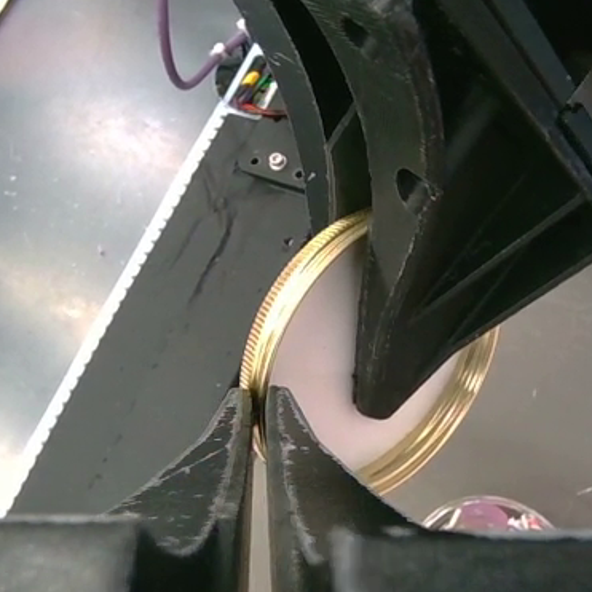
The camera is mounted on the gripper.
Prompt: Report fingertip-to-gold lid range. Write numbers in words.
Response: six centimetres

